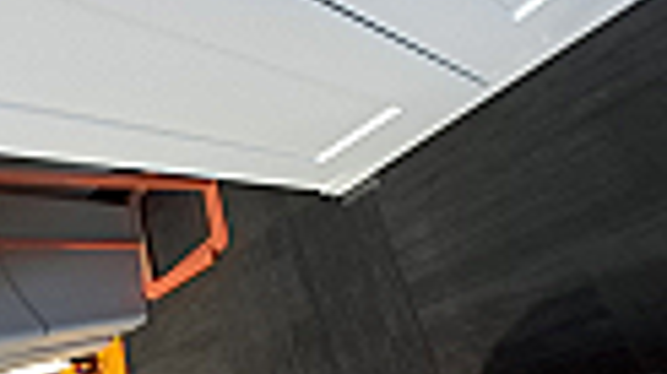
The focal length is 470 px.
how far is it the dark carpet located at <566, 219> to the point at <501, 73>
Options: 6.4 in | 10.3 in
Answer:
10.3 in
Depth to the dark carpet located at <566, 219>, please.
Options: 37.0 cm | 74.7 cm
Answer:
74.7 cm
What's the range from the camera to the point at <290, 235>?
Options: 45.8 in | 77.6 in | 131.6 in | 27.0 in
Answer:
45.8 in
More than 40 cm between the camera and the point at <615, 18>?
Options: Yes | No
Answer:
Yes
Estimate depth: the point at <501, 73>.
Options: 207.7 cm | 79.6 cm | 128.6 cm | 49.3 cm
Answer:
79.6 cm
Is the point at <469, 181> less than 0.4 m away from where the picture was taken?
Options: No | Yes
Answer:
No
